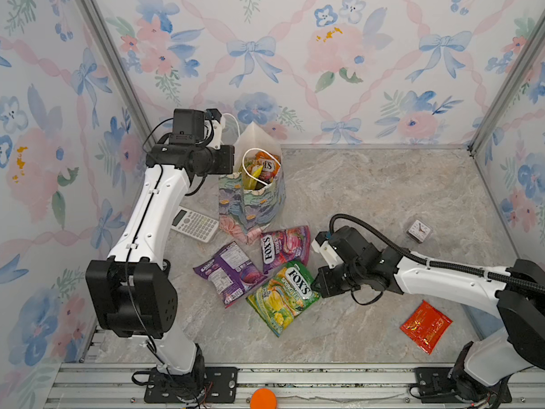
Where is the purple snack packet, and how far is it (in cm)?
(231, 271), 89.1 cm
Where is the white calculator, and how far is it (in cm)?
(201, 227), 100.1 cm
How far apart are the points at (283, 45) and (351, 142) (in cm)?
45.9
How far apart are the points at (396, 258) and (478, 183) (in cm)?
67.6
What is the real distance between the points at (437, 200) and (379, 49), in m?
0.510
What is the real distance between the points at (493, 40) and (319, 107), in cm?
53.8
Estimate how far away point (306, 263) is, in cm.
93.8
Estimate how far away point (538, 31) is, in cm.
91.4
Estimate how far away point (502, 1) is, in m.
0.879
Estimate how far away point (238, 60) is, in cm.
100.9
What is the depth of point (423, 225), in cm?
100.4
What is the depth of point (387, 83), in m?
1.070
